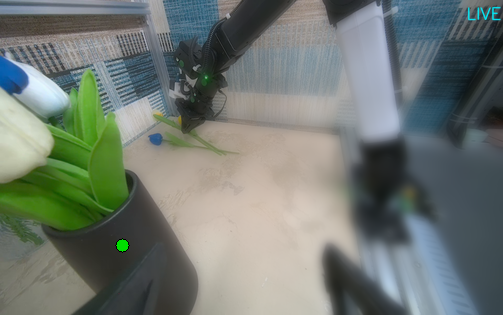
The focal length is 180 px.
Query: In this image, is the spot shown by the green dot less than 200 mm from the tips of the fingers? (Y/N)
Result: Y
